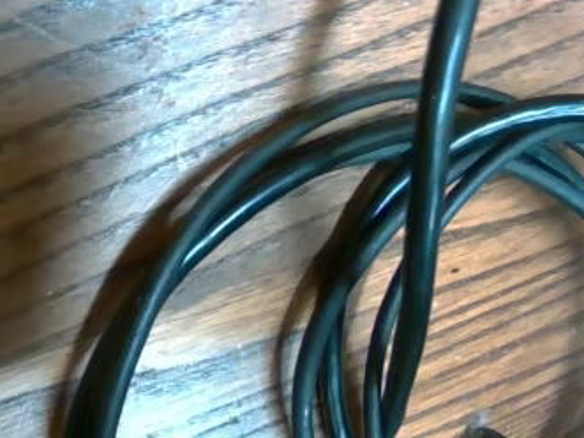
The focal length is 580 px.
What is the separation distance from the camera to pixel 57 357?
0.303 feet

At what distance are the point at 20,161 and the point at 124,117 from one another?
0.017 meters

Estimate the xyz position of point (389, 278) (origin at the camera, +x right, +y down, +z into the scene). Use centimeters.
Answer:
(2.0, 1.2, 12.0)

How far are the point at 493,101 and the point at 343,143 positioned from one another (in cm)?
3.5

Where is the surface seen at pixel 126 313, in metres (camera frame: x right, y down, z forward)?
(-0.028, 0.016, 0.094)

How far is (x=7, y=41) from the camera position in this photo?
0.080m

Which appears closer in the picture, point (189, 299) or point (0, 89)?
point (0, 89)

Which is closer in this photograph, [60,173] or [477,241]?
[60,173]

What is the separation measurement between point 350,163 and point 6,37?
0.198 ft

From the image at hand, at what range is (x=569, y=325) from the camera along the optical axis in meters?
0.148

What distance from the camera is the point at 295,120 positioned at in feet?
0.337

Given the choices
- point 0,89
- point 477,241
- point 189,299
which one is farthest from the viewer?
point 477,241

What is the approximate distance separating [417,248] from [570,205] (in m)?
0.050

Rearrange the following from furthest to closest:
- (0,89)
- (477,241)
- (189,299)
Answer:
(477,241) → (189,299) → (0,89)

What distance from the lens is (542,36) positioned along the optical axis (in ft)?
0.407

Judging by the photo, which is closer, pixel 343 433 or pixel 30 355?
pixel 30 355

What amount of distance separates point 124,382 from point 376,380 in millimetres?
52

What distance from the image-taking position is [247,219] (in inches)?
3.93

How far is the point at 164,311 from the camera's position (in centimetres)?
9.9

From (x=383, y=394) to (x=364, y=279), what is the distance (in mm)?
25

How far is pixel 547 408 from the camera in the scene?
0.152m

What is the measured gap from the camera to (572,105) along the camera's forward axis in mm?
115

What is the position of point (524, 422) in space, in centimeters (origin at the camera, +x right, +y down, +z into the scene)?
(5.9, 5.2, 14.9)
